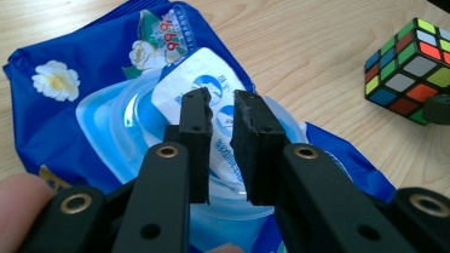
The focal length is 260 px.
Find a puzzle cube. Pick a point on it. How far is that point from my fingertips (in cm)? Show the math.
Where the fingertips would meet: pixel (216, 112), depth ≈ 11.2 cm
Puzzle cube: pixel (405, 72), depth ≈ 20.4 cm
Forward = object depth - fingertip depth = 20.4 - 11.2 = 9.2 cm
Right of the fingertips ≈ 15.7 cm
Down from the fingertips ≈ -3.0 cm
Distance = √(forward² + right² + down²) = √(9.2² + 15.7² + (-3.0)²) = 18.4 cm
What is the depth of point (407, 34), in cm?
21.9
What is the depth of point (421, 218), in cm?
5.2
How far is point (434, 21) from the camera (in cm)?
37.2
